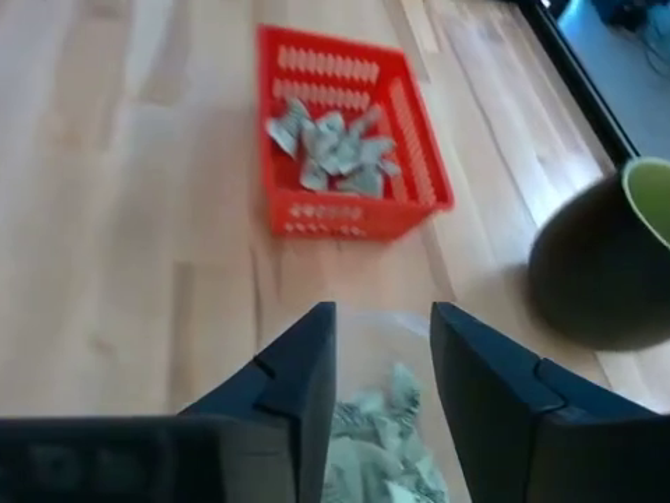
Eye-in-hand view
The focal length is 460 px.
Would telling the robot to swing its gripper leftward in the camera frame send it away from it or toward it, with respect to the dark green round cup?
away from it

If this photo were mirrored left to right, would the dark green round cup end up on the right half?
no

